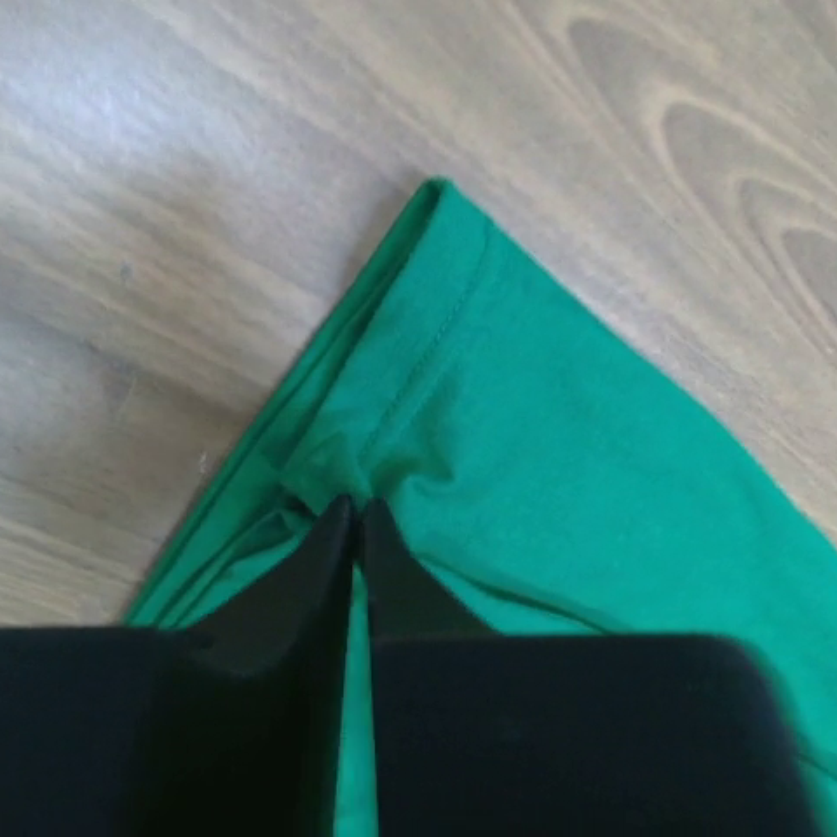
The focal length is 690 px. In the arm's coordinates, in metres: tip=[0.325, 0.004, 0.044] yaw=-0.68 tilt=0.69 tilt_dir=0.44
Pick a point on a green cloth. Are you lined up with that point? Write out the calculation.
Green cloth: pixel (569, 492)
Where the gripper would land if lowered vertically: (335, 487)
Gap right in the image: about 0.069 m
Gap up in the image: about -0.012 m
Image right, in the arm's axes = (cos(yaw), sin(yaw)) = (cos(-0.68), sin(-0.68)) = (0.778, -0.629)
Image up, in the arm's axes = (-sin(yaw), cos(yaw)) = (0.629, 0.778)
Move = gap right * image right + gap up * image up = 0.069 * (0.778, -0.629) + (-0.012) * (0.629, 0.778) = (0.046, -0.053) m
New position = tip + move = (0.325, 0.004) + (0.046, -0.053) = (0.371, -0.049) m
Length of the move = sqrt(0.046^2 + (-0.053)^2) = 0.070 m
Lined up (within 0.02 m)? 0.070 >= 0.02, so no
